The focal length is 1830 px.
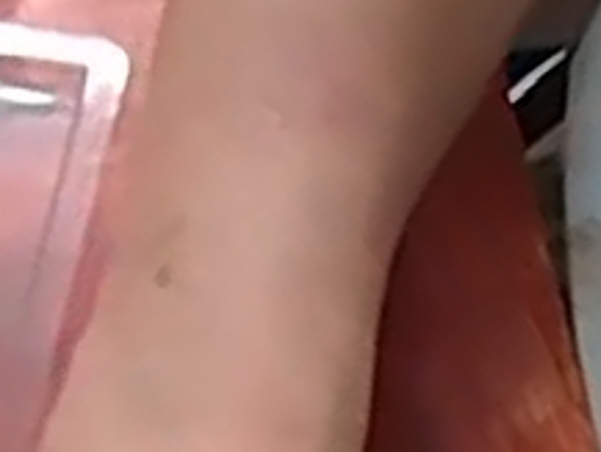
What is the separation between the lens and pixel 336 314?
0.310 metres

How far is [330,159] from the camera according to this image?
0.322 m

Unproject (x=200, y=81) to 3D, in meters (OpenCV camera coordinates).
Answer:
(-0.019, -0.027, 0.340)

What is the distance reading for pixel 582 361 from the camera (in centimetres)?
38.0

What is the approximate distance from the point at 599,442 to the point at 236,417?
10.3 centimetres

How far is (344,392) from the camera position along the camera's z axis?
306mm

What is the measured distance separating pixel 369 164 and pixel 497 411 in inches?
3.04

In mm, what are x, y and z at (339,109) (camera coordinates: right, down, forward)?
(7, -21, 326)

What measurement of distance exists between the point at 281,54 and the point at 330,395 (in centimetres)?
6.6

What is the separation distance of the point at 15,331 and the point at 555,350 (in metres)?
0.113

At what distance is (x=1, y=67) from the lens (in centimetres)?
41.8

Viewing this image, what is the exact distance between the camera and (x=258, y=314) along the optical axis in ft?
1.003

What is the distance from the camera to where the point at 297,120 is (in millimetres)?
323

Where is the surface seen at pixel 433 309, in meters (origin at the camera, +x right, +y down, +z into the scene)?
(0.028, 0.018, 0.393)

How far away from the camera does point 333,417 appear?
302 mm

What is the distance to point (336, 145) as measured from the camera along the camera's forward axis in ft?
1.062
